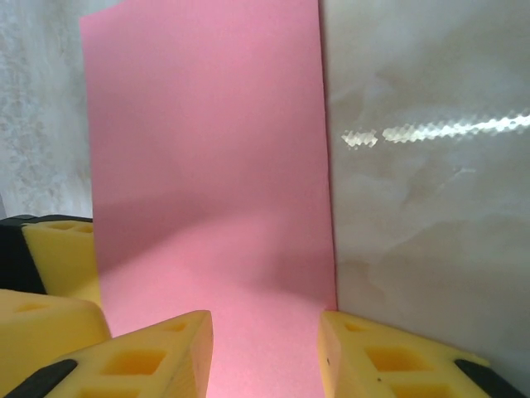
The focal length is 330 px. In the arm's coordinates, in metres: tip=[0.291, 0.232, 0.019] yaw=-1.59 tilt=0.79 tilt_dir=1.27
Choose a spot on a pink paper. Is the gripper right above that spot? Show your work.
Pink paper: at (212, 213)
Going straight down, the gripper lands at: (287, 313)
Gap right in the image ≈ -0.030 m
Gap up in the image ≈ 0.026 m
Image right, in the arm's axes = (cos(yaw), sin(yaw)) = (cos(-1.59), sin(-1.59)) = (-0.019, -1.000)
Image up, in the arm's axes = (-sin(yaw), cos(yaw)) = (1.000, -0.019)
Move = gap right * image right + gap up * image up = -0.030 * (-0.019, -1.000) + 0.026 * (1.000, -0.019) = (0.027, 0.030) m
Target = tip + move = (0.291, 0.232) + (0.027, 0.030) = (0.318, 0.262) m
Distance to move = sqrt(0.027^2 + 0.030^2) = 0.040 m
Lined up (within 0.02 m)? 0.040 >= 0.02, so no
